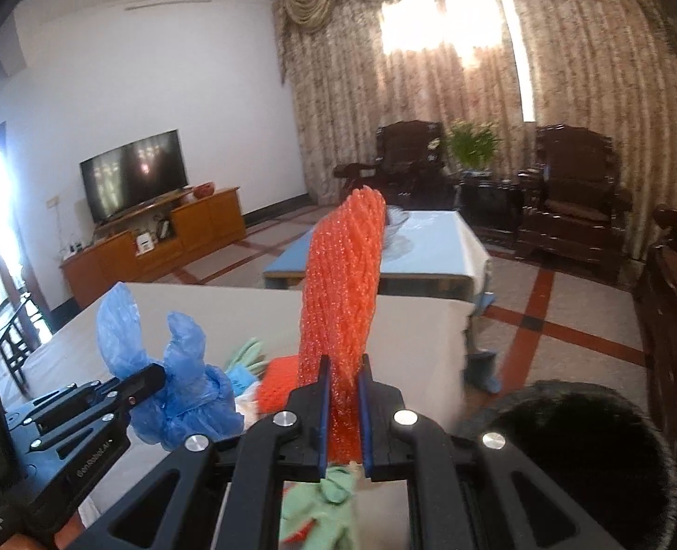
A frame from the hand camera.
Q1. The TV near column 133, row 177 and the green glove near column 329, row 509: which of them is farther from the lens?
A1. the TV

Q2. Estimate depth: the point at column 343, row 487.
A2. 22 centimetres

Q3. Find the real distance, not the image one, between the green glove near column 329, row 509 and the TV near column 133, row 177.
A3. 311 centimetres

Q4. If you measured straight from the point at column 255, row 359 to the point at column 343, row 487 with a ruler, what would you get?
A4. 28 centimetres

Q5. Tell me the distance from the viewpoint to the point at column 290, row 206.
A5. 401 centimetres

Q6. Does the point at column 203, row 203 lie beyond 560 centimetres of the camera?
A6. nope

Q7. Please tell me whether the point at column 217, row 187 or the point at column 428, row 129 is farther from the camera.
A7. the point at column 217, row 187

